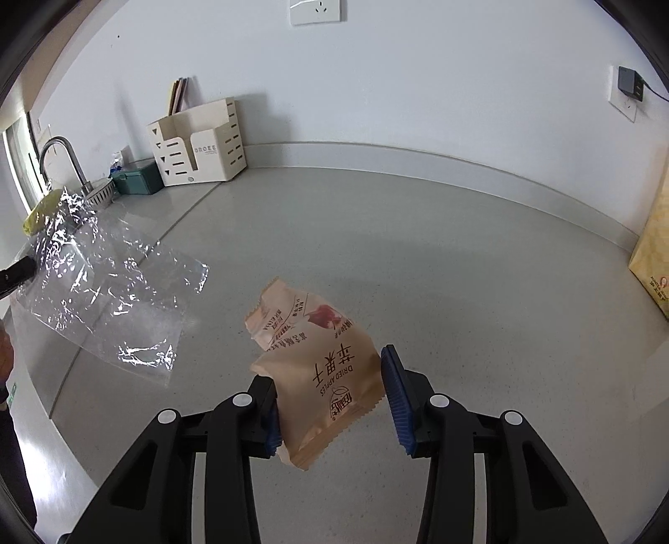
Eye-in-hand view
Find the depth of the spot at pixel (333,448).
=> The depth is 6.2 in.
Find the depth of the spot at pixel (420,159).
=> The depth is 15.8 in.
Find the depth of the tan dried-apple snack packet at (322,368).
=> The depth is 3.8 in.
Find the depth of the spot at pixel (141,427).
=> The depth is 6.1 in.
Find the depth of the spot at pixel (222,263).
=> The depth is 11.3 in.
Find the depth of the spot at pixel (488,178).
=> The depth is 15.0 in.
